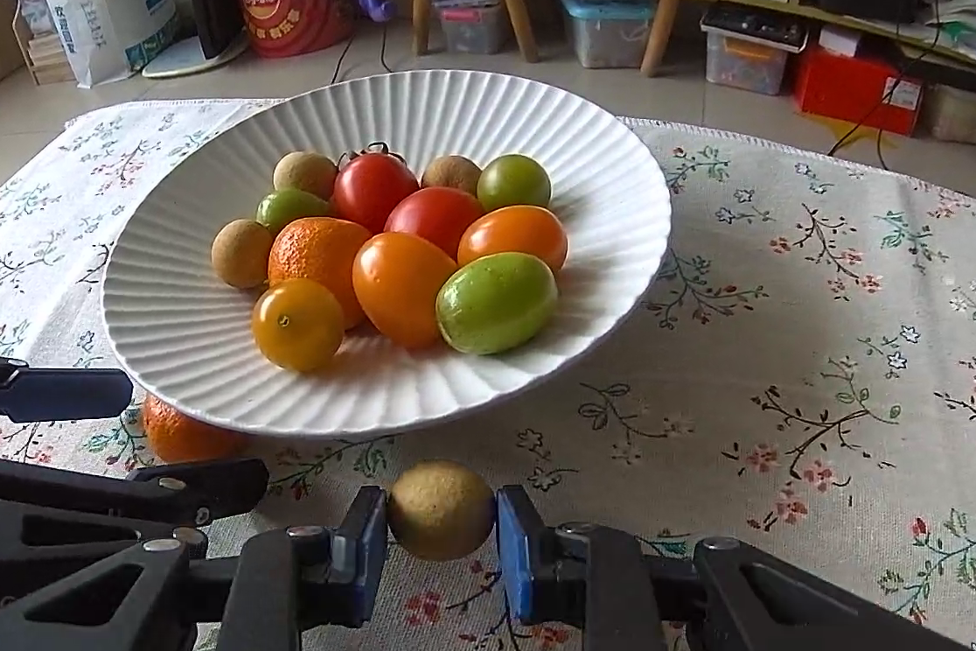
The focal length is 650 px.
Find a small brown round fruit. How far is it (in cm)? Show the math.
Location: (442, 510)
Endpoints: (441, 461), (441, 561)
Size in the image = 561 - 461 = 100 px
Actual size: about 2.2 cm
Depth = focal length * actual size / size in the image = 650 * 2.2 / 100 = 14.3 cm
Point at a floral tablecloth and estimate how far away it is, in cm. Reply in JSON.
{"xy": [883, 411], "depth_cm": 19.5}
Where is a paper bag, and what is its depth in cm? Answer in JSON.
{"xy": [114, 10], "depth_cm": 123.7}
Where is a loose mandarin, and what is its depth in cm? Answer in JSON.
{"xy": [183, 435], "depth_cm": 19.3}
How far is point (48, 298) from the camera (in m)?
0.287
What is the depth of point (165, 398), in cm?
17.4
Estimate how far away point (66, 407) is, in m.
0.190
